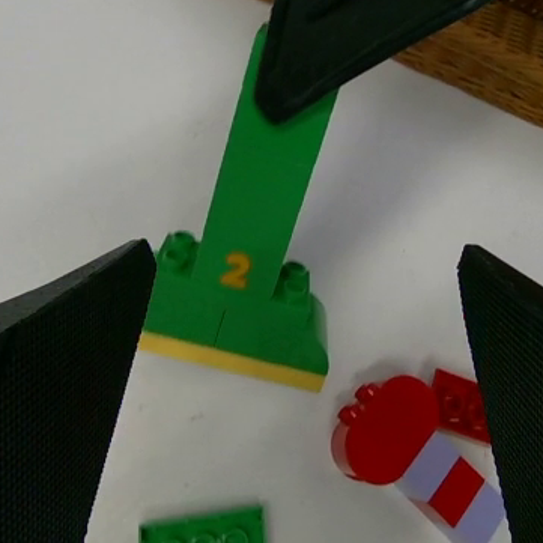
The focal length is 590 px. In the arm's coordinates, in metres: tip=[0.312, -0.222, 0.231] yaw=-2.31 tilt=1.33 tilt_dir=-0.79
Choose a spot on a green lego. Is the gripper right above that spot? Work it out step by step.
Green lego: pixel (239, 310)
Spot straight below the gripper: (261, 324)
Error right in the image: about -0.008 m
Error up in the image: about 0.005 m
Image right, in the arm's axes = (cos(yaw), sin(yaw)) = (cos(-2.31), sin(-2.31)) = (-0.674, -0.739)
Image up, in the arm's axes = (-sin(yaw), cos(yaw)) = (0.739, -0.674)
Move = error right * image right + error up * image up = -0.008 * (-0.674, -0.739) + 0.005 * (0.739, -0.674) = (0.009, 0.003) m
Target = tip + move = (0.312, -0.222) + (0.009, 0.003) = (0.321, -0.219) m
Distance to move = sqrt(0.009^2 + 0.003^2) = 0.009 m
Lined up (within 0.02 m)? 0.009 < 0.02, so yes
